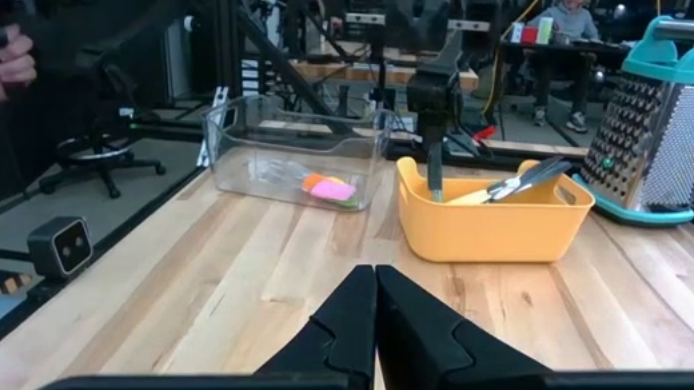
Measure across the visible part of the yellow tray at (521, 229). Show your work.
Actual size ≈ 19.1 cm
Opposite edges: (400, 207), (579, 227)
Apparent size = sqrt((579 - 400)^2 + (227 - 207)^2) = 180 px
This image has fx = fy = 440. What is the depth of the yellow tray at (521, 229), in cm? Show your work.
Distance = focal length * actual size / apparent size = 440 * 19.1 / 180 = 46.7 cm
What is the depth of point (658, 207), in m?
0.566
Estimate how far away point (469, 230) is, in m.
0.458
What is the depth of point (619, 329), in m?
0.391
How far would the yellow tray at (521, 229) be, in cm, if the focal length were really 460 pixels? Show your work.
Distance = focal length * actual size / apparent size = 460 * 19.1 / 180 = 48.8 cm
